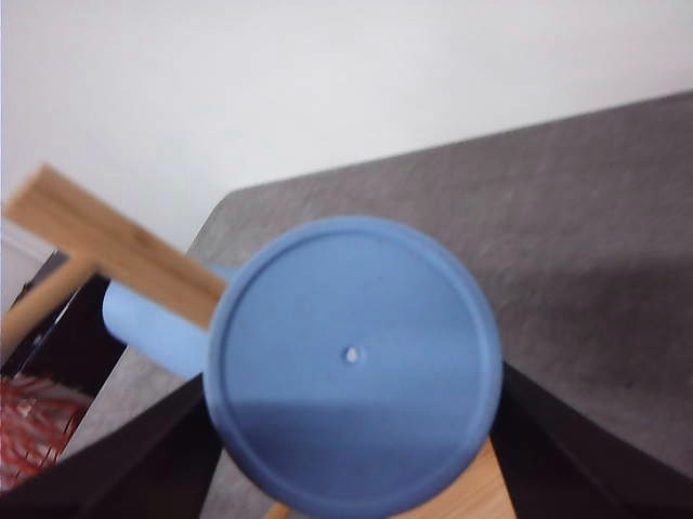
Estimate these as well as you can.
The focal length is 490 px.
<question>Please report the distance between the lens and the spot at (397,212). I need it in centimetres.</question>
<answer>Close to 60 centimetres.</answer>
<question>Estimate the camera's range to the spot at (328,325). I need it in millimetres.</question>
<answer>Somewhere near 91 millimetres.</answer>
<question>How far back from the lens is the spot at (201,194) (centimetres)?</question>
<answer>Estimated at 105 centimetres.</answer>
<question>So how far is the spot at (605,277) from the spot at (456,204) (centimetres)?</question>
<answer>It's about 19 centimetres.</answer>
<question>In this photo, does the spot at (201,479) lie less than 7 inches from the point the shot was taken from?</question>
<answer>Yes.</answer>
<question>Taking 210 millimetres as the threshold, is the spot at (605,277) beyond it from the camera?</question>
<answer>Yes.</answer>
